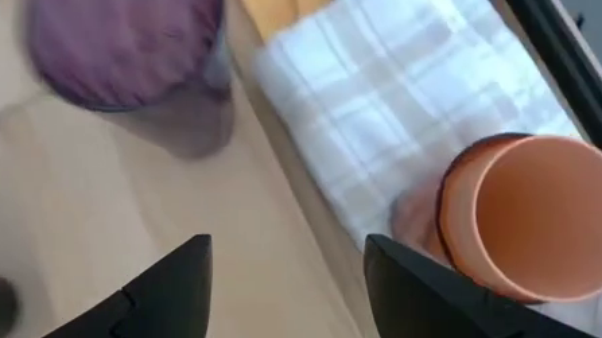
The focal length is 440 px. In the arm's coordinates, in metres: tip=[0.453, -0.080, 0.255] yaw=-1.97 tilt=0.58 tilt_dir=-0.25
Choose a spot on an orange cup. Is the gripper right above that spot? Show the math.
Orange cup: at (538, 213)
Spot straight below the gripper: (297, 262)
Offset right in the picture: about 0.132 m
Offset up in the picture: about 0.025 m
Picture right, in the arm's axes = (cos(yaw), sin(yaw)) = (cos(-1.97), sin(-1.97)) = (-0.389, -0.921)
Picture up, in the arm's axes = (-sin(yaw), cos(yaw)) = (0.921, -0.389)
Move = offset right * picture right + offset up * picture up = 0.132 * (-0.389, -0.921) + 0.025 * (0.921, -0.389) = (-0.028, -0.131) m
New position = tip + move = (0.453, -0.080) + (-0.028, -0.131) = (0.425, -0.211) m
Distance to move = sqrt((-0.028)^2 + (-0.131)^2) = 0.134 m
Lined up (within 0.02 m)? 0.134 >= 0.02, so no
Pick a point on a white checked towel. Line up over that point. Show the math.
White checked towel: at (392, 73)
Spot straight below the gripper: (297, 262)
Offset right in the picture: about 0.078 m
Offset up in the picture: about 0.147 m
Picture right, in the arm's axes = (cos(yaw), sin(yaw)) = (cos(-1.97), sin(-1.97)) = (-0.389, -0.921)
Picture up, in the arm's axes = (-sin(yaw), cos(yaw)) = (0.921, -0.389)
Move = offset right * picture right + offset up * picture up = 0.078 * (-0.389, -0.921) + 0.147 * (0.921, -0.389) = (0.105, -0.129) m
New position = tip + move = (0.453, -0.080) + (0.105, -0.129) = (0.558, -0.209) m
Distance to move = sqrt(0.105^2 + (-0.129)^2) = 0.166 m
Lined up before moving (within 0.02 m)? 0.166 >= 0.02, so no
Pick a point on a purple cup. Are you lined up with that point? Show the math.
Purple cup: at (125, 19)
Spot straight below the gripper: (297, 262)
Offset right in the picture: about -0.072 m
Offset up in the picture: about 0.103 m
Picture right, in the arm's axes = (cos(yaw), sin(yaw)) = (cos(-1.97), sin(-1.97)) = (-0.389, -0.921)
Picture up, in the arm's axes = (-sin(yaw), cos(yaw)) = (0.921, -0.389)
Move = offset right * picture right + offset up * picture up = -0.072 * (-0.389, -0.921) + 0.103 * (0.921, -0.389) = (0.123, 0.026) m
New position = tip + move = (0.453, -0.080) + (0.123, 0.026) = (0.576, -0.054) m
Distance to move = sqrt(0.123^2 + 0.026^2) = 0.126 m
Lined up (within 0.02 m)? 0.126 >= 0.02, so no
